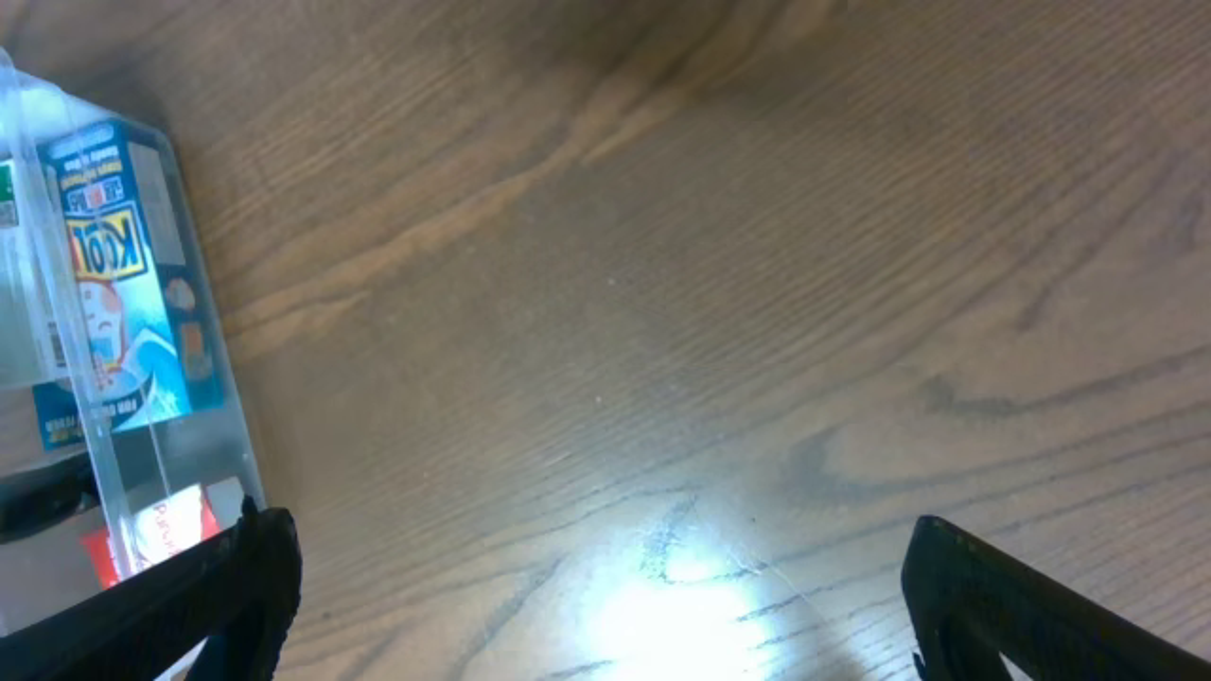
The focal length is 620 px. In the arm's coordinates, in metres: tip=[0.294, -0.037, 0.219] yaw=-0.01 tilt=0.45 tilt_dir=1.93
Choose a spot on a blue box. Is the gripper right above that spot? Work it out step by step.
Blue box: at (140, 280)
Where the gripper would land: (677, 402)
Gap right in the picture: about -0.294 m
Gap up in the picture: about 0.062 m
Picture right, in the arm's axes = (cos(yaw), sin(yaw)) = (cos(-0.01), sin(-0.01)) = (1.000, -0.010)
Picture up, in the arm's axes = (-sin(yaw), cos(yaw)) = (0.010, 1.000)
Move = gap right * picture right + gap up * picture up = -0.294 * (1.000, -0.010) + 0.062 * (0.010, 1.000) = (-0.293, 0.065) m
Target = tip + move = (0.294, -0.037) + (-0.293, 0.065) = (0.001, 0.028) m
Length of the move = sqrt((-0.293)^2 + 0.065^2) = 0.300 m
Lined up (within 0.02 m)? 0.300 >= 0.02, so no
